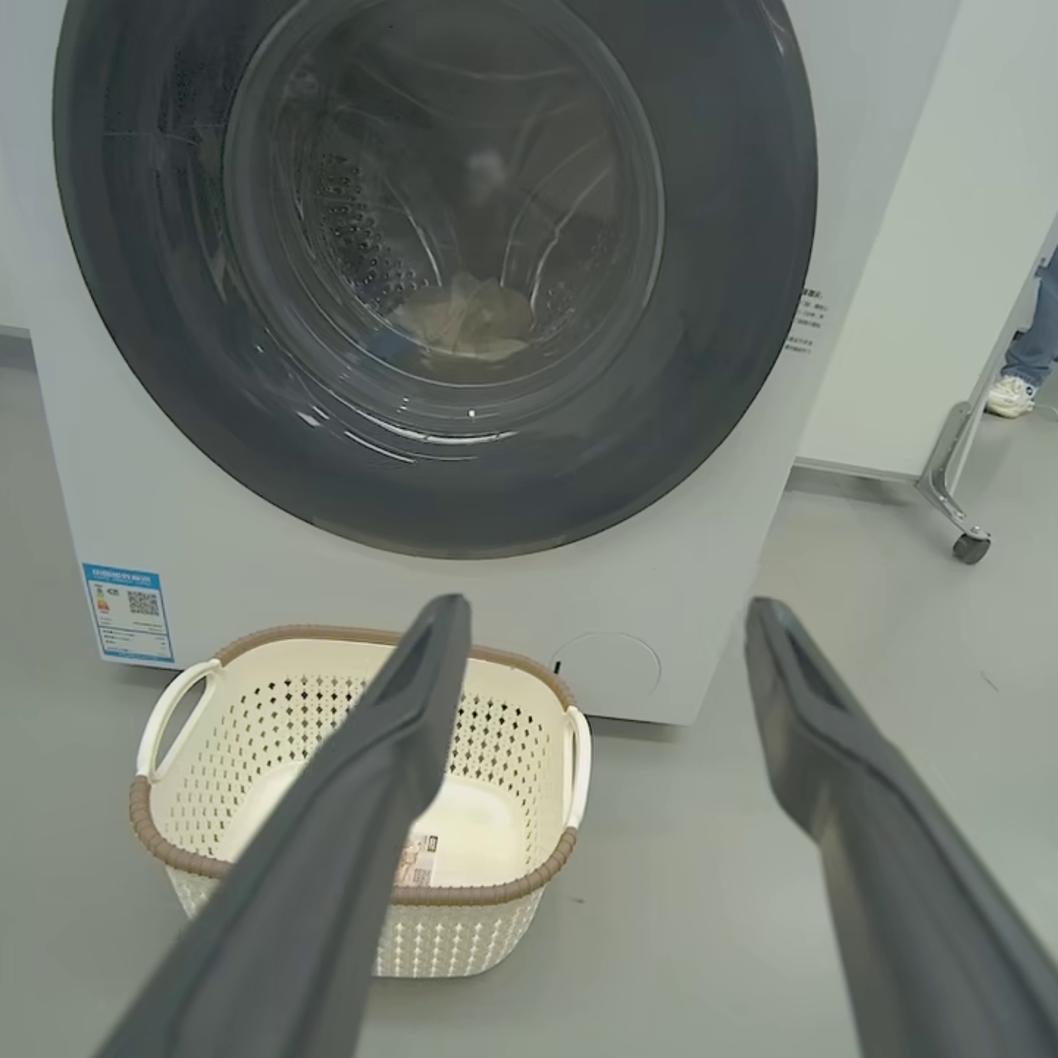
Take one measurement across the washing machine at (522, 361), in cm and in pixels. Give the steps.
True span ≈ 59.1 cm
Edge pixels: (37, 361), (825, 361)
Span in pixels = 825 - 37 = 788 px
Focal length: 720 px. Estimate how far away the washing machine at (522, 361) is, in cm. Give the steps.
Depth = focal length · true span / span in pixels = 720 · 59.1 / 788 = 54.0 cm
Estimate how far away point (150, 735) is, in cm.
46.4
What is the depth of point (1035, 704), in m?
0.959
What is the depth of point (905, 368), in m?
1.294
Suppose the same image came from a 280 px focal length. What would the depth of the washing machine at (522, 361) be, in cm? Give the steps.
Depth = focal length · true span / span in pixels = 280 · 59.1 / 788 = 21.0 cm
